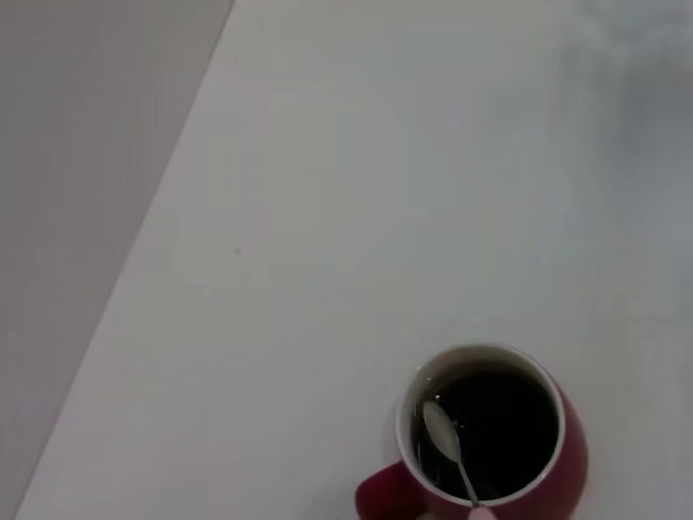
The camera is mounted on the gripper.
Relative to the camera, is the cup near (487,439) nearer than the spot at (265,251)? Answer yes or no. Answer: yes
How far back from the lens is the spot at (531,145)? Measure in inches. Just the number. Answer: 19.7
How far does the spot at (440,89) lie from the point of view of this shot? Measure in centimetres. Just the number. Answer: 56.2
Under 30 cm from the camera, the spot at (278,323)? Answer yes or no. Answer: no
